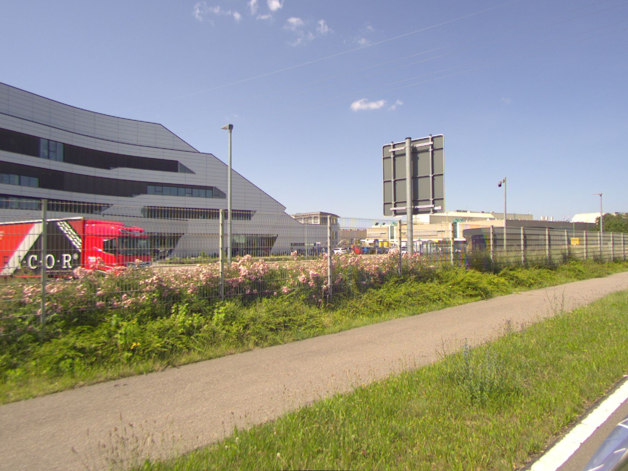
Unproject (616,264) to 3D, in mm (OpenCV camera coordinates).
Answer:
(15814, 1456, 20269)

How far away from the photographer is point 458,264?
11.9m

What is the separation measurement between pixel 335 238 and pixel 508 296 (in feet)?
17.4

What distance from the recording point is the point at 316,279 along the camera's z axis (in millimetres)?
8143

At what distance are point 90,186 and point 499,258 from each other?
6318 centimetres

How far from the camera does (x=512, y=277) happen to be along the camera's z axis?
41.8 feet

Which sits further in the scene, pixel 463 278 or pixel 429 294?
pixel 463 278

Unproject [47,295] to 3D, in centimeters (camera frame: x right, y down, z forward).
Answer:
(-347, 76, 513)

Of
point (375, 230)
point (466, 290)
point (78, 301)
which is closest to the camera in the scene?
point (78, 301)

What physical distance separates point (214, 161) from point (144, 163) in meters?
12.1

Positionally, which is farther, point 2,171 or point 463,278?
point 2,171

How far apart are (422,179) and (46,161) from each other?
59.6 m

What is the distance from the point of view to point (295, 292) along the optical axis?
314 inches

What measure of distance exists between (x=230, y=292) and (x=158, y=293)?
123cm

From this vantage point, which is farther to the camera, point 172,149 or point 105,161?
point 172,149

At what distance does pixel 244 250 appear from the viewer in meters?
7.05

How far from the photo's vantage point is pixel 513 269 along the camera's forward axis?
13746 millimetres

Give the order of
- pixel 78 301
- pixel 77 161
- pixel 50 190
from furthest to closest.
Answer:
1. pixel 77 161
2. pixel 50 190
3. pixel 78 301

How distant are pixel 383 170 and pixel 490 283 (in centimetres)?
471

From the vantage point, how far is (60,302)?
5280 mm

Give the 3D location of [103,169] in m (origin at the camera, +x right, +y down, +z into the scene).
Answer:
(-33.46, -10.04, 62.07)

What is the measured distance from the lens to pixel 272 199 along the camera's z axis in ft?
259

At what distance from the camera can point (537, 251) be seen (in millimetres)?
15602
